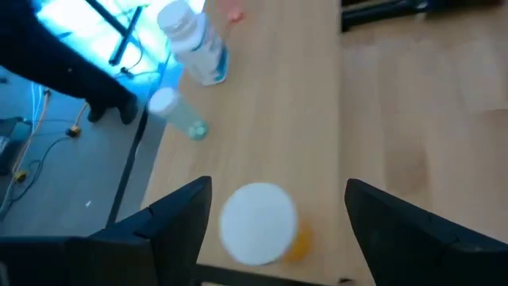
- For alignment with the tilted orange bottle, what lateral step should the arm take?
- Left by 0.009 metres
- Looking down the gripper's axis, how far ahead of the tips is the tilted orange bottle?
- 0.022 metres
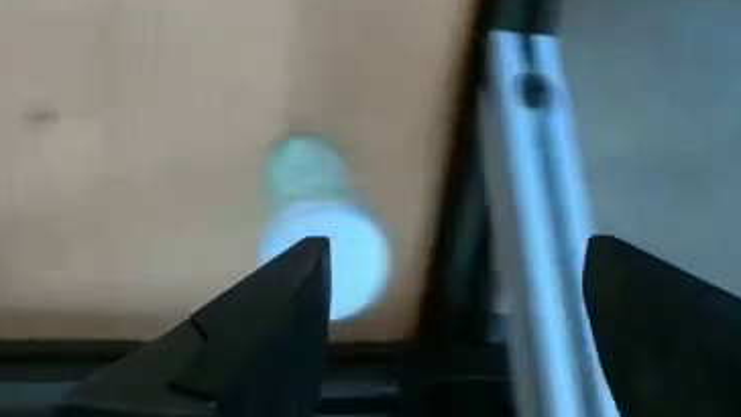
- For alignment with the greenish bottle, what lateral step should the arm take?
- Left by 0.026 metres
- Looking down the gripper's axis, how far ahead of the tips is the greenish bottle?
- 0.027 metres
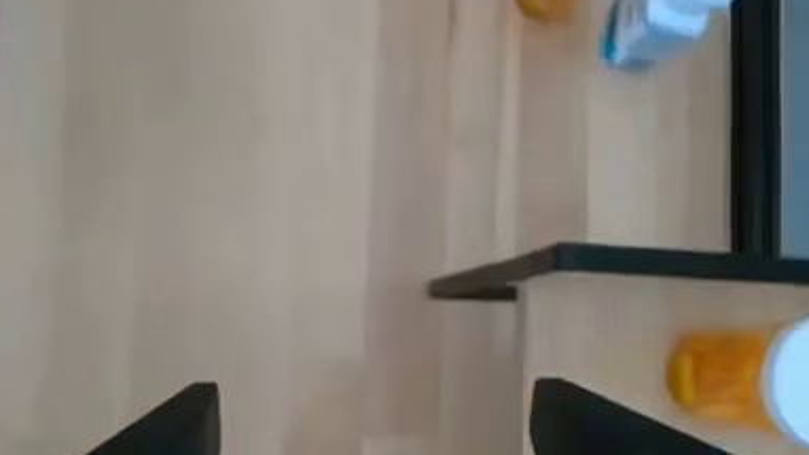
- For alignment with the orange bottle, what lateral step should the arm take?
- Right by 0.141 metres
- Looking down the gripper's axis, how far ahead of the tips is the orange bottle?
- 0.099 metres
